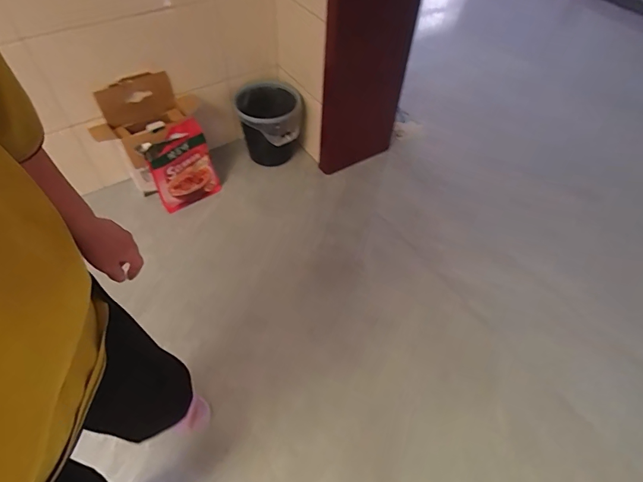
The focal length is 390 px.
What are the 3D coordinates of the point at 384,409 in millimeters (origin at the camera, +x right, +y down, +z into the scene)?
(172, 461, 1076)

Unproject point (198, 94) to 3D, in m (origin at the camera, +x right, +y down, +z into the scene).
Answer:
(-0.494, -0.590, 1.582)

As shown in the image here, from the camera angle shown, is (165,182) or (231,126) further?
(231,126)

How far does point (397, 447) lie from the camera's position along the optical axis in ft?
3.373

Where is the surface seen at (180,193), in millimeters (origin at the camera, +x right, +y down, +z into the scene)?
(-517, -175, 1441)

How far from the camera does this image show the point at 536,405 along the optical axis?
42.77 inches

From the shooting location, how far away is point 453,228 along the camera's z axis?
152.3 cm

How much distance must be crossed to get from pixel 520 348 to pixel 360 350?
500mm

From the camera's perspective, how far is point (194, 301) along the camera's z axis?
1.278m

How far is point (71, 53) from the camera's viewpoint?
1.238m

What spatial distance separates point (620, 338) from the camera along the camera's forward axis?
1306 mm

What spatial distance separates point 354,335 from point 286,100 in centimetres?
94.6

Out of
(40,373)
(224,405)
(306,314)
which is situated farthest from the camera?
(306,314)

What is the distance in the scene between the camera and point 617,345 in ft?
4.221

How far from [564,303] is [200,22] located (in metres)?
1.689

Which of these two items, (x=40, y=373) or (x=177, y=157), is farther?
(x=177, y=157)

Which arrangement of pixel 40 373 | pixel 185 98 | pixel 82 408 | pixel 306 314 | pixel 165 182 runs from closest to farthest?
pixel 40 373 → pixel 82 408 → pixel 306 314 → pixel 165 182 → pixel 185 98

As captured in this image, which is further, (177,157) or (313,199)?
(313,199)

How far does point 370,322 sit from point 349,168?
698 millimetres

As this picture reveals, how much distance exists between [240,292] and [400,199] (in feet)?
2.399

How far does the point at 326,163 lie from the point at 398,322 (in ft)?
2.505

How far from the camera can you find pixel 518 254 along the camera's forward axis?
1506mm

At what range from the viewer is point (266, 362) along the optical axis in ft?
3.748
